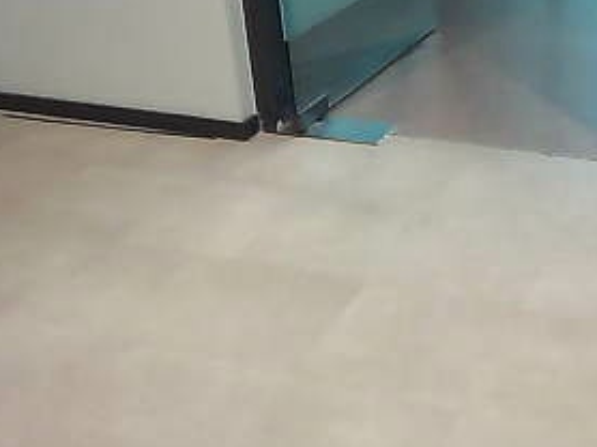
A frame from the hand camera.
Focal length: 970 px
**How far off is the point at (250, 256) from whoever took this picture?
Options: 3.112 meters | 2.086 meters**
2.086 meters

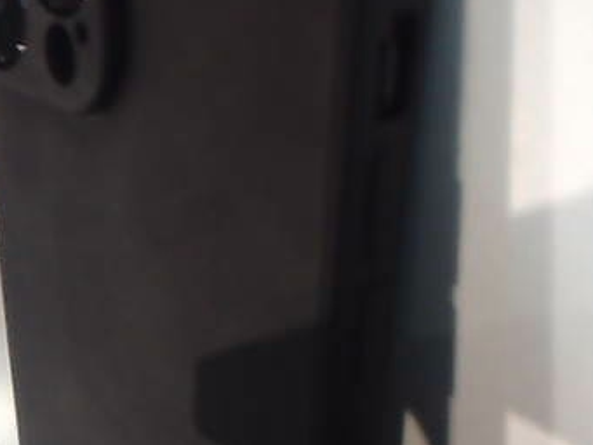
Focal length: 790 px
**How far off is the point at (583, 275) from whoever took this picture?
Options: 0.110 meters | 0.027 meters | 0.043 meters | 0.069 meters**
0.069 meters

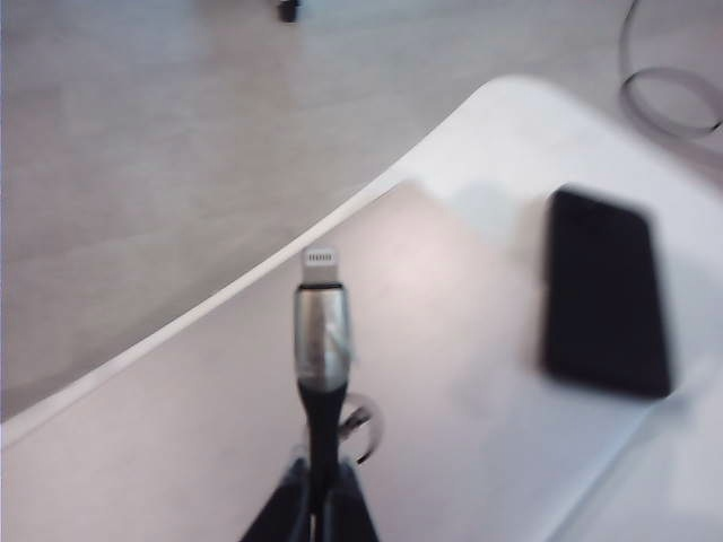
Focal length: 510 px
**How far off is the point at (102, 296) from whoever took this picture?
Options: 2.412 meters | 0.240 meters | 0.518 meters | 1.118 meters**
1.118 meters

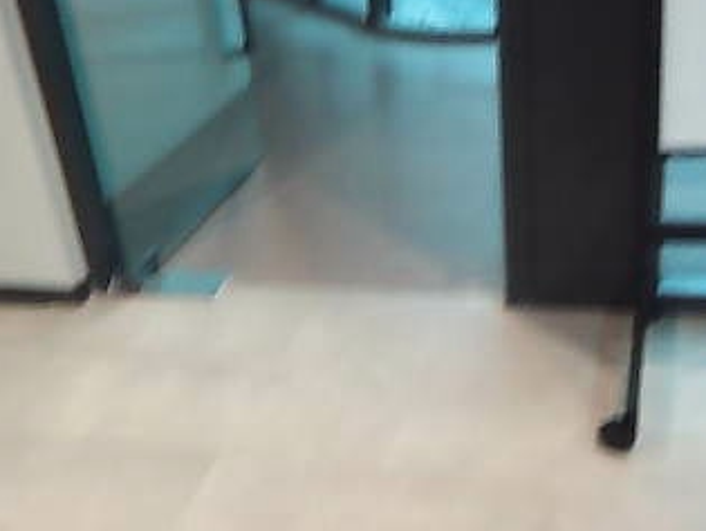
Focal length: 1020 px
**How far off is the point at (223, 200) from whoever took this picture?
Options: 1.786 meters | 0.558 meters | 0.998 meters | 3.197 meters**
3.197 meters

